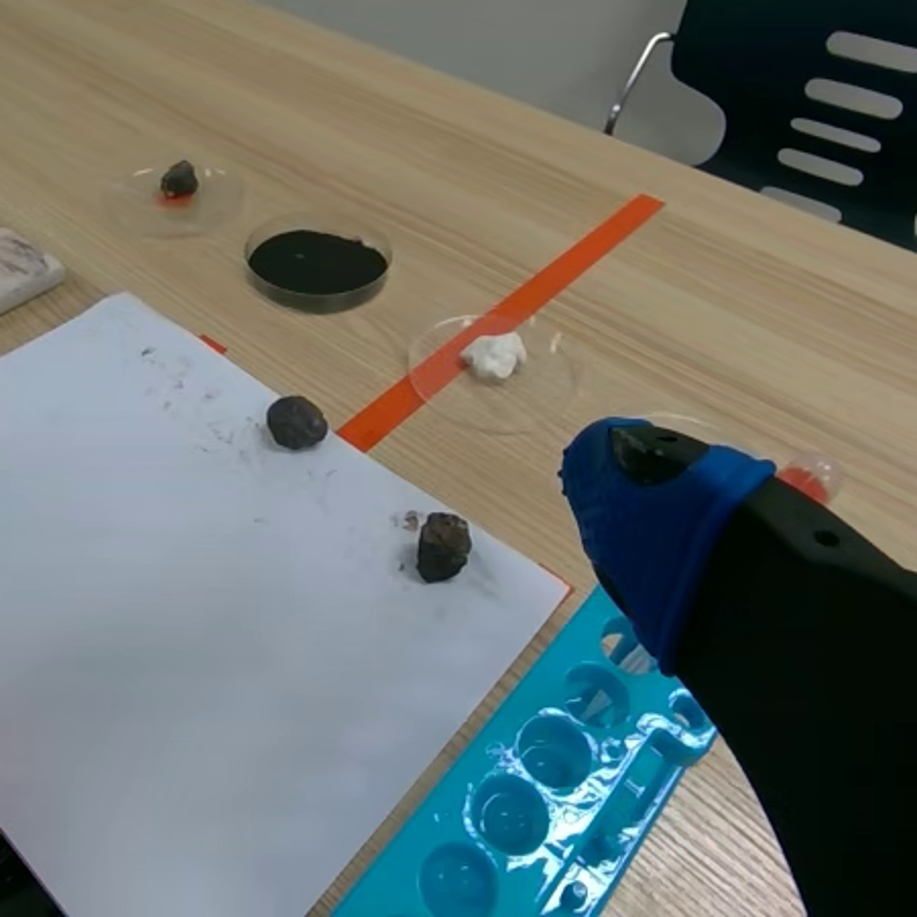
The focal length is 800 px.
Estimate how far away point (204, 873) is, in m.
0.260
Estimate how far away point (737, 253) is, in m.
0.522
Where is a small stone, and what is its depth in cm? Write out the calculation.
Pixel: (446, 535)
Endpoints: (444, 513), (444, 580)
Size in the image = 580 - 513 = 67 px
Real size: about 2.8 cm
Distance = focal length * real size / size in the image = 800 * 2.8 / 67 = 33.4 cm
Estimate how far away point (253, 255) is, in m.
0.494
